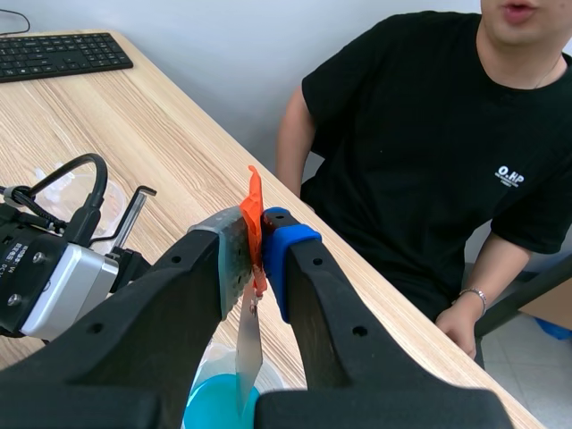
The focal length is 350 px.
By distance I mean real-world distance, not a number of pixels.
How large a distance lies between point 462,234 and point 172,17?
30.72 inches

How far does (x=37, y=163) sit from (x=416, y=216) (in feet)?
2.104

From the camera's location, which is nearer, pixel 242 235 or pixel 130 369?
pixel 130 369

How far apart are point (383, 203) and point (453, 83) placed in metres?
0.243

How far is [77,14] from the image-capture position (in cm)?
75.4

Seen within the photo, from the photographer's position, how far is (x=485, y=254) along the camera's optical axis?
0.759 metres

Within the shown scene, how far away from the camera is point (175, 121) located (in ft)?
2.098

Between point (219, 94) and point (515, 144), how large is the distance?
685 mm

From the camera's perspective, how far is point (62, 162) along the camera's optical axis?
0.509m

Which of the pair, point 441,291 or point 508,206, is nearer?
point 508,206

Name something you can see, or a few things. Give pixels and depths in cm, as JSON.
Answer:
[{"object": "blue liquid", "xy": [219, 405], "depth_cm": 34.5}]

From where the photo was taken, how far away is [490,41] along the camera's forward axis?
53.2cm

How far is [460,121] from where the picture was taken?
0.601m

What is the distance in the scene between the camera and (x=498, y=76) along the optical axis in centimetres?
55.6

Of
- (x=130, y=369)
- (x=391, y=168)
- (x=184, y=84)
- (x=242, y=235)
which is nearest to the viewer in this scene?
(x=130, y=369)

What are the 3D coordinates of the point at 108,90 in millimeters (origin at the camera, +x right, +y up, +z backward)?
(-339, 226, -641)

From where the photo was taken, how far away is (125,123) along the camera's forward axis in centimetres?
59.8

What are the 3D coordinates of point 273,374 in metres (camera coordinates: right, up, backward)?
(-0.019, -0.167, -0.361)
